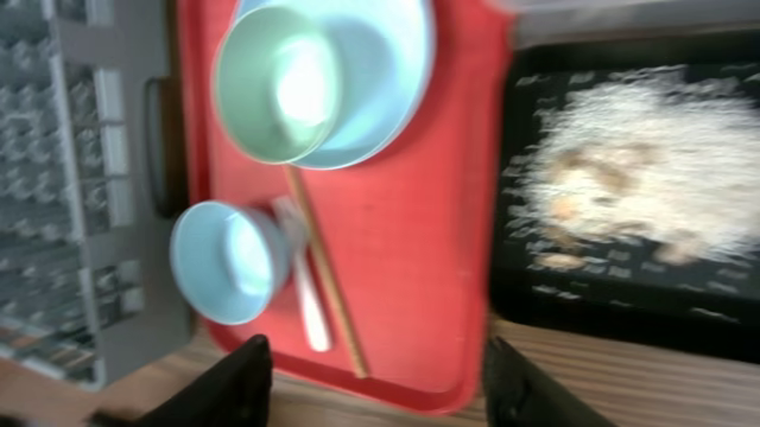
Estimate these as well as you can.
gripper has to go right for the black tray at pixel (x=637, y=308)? yes
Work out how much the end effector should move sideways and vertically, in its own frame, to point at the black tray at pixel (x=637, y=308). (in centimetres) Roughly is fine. right by 19 cm, then down by 11 cm
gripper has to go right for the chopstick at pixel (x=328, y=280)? no
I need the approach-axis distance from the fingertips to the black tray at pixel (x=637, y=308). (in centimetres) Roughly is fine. approximately 15 cm
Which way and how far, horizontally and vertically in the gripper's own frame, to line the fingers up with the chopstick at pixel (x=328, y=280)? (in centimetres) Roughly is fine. left by 5 cm, then down by 14 cm
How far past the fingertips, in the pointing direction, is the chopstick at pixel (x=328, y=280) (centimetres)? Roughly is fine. approximately 24 cm
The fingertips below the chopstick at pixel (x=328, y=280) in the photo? yes
